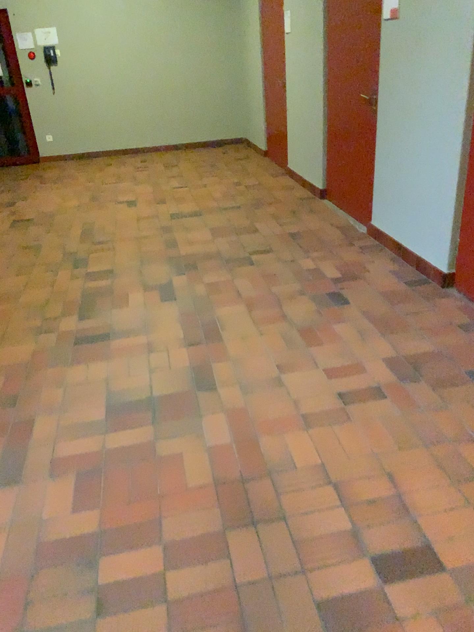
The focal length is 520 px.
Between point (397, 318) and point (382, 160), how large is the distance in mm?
1436

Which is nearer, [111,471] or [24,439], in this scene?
[111,471]

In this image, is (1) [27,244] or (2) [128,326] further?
(1) [27,244]

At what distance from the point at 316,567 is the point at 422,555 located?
0.32 meters

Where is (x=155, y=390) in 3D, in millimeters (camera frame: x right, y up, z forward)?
(-374, -377, 2443)

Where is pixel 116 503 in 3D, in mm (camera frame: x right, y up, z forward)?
(-418, -678, 1829)

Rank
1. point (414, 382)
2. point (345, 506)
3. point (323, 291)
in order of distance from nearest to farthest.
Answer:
point (345, 506) → point (414, 382) → point (323, 291)

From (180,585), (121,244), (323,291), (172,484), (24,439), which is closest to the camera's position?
(180,585)

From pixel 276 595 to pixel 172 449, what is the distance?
73 cm

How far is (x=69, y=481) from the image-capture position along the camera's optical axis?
1941 mm

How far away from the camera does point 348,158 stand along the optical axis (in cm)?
445

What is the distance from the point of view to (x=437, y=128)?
302cm

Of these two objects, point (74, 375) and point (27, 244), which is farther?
point (27, 244)

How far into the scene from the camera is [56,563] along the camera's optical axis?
162 centimetres

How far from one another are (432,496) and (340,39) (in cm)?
381

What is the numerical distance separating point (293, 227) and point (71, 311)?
6.85 ft

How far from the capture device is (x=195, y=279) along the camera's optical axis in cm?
360

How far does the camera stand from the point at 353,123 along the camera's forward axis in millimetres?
4262

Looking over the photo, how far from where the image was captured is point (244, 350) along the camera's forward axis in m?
2.72

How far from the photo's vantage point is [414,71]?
10.4 feet

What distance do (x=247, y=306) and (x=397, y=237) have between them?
1320mm

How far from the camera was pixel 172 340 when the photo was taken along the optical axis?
9.34ft

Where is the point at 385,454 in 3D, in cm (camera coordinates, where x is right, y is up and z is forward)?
(56, -54, 196)
